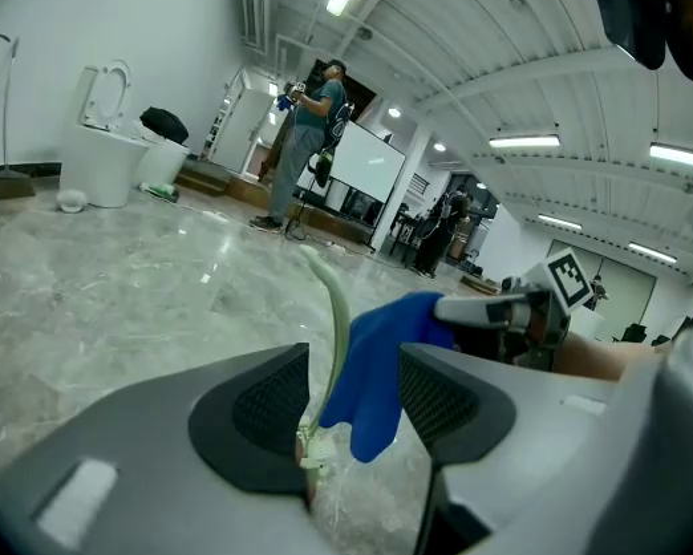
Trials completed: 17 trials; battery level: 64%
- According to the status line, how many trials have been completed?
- A total of 17 trials have been completed.
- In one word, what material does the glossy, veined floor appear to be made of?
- Marble
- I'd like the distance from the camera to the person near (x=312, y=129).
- 4.7 feet
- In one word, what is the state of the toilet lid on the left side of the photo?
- Open
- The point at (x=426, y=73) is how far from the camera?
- 5.9 feet
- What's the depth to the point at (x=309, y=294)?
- 3.3 feet
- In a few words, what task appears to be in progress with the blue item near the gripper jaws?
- Handling a blue cloth or glove
